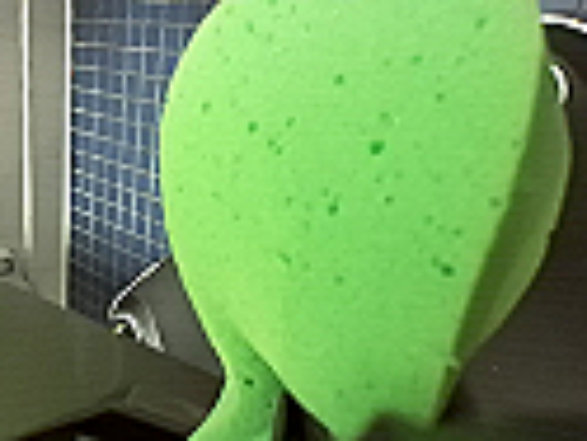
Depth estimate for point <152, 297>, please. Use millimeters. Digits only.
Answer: 550
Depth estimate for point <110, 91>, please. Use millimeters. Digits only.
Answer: 956
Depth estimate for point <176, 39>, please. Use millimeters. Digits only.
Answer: 830
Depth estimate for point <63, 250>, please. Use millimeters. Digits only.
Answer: 1143
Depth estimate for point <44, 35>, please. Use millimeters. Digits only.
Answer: 960
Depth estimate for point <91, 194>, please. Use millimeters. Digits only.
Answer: 1052
